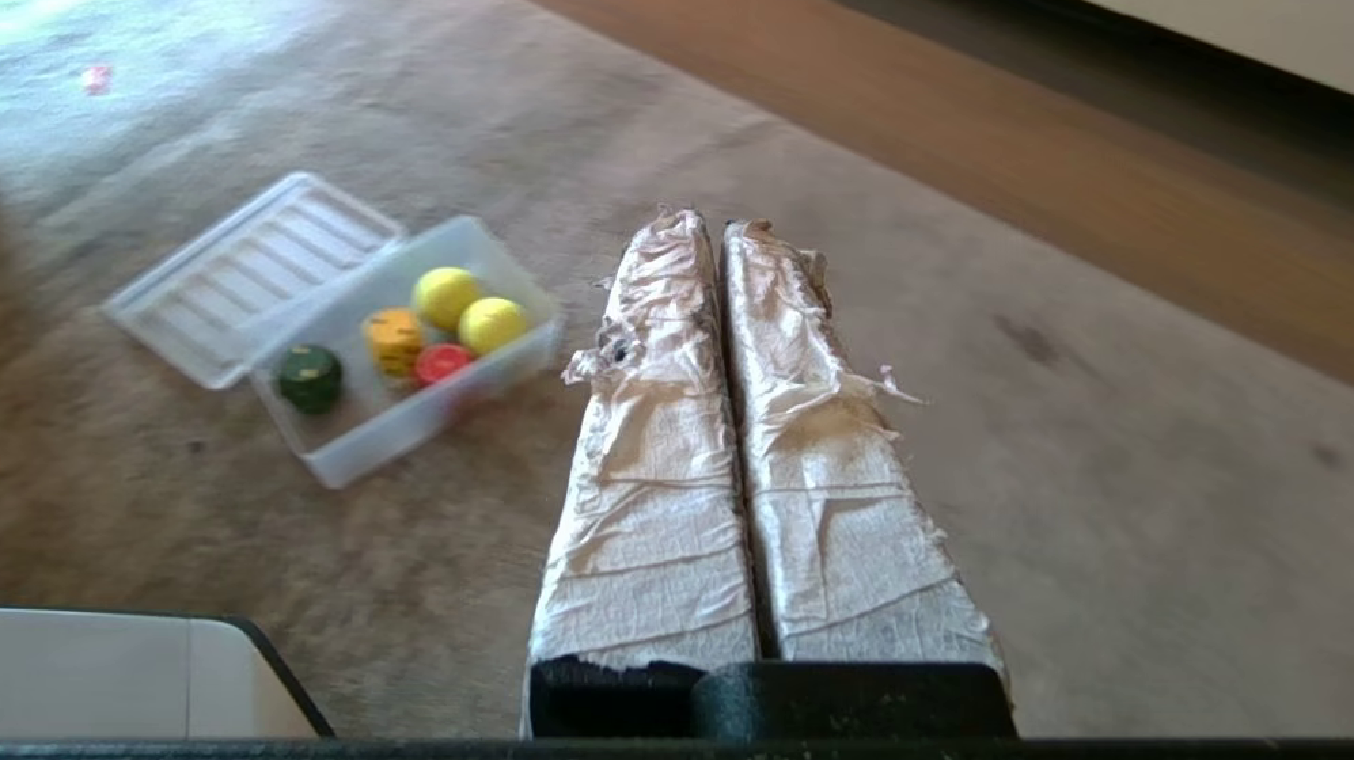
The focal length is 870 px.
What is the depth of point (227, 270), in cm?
96.8
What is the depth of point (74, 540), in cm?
76.6
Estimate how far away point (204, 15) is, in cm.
130.7
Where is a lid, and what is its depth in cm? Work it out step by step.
Location: (208, 303)
Edges: (157, 353), (344, 194)
Apparent size = sqrt((344 - 157)^2 + (353 - 194)^2) = 245 px
Physical size: about 27.4 cm
Depth = focal length * physical size / apparent size = 870 * 27.4 / 245 = 97.3 cm
